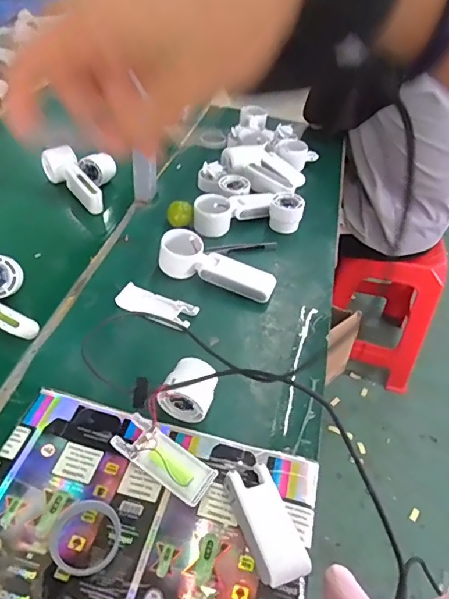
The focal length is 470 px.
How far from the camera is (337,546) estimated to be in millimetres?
1145

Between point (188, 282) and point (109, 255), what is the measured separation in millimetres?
134

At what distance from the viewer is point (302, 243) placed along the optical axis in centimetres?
75.2

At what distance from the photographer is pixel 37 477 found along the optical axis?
44.8cm

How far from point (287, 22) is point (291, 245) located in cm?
57.7

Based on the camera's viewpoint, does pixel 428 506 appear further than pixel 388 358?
No

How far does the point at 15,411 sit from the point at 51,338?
0.341ft

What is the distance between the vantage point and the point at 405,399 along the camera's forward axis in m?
1.467

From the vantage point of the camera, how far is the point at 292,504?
44.4cm

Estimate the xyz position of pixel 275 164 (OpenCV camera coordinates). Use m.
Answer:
(0.098, -0.261, 0.900)

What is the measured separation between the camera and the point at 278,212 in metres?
0.757

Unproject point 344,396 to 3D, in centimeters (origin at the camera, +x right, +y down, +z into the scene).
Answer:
(36.5, 29.8, 142.5)

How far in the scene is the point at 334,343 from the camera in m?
1.162

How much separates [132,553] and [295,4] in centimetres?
41.8

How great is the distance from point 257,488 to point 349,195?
2.853ft

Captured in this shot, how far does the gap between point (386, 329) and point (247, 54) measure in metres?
1.644

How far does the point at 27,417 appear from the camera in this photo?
19.27 inches

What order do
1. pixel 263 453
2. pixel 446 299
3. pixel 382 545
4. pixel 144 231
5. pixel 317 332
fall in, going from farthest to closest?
pixel 446 299 → pixel 382 545 → pixel 144 231 → pixel 317 332 → pixel 263 453

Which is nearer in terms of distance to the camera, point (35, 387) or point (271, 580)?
point (271, 580)

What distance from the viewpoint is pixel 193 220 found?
0.744 metres

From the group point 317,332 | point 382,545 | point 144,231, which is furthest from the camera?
point 382,545

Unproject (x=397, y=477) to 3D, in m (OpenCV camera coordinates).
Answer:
(0.467, 0.480, 1.260)

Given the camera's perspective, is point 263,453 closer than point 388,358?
Yes
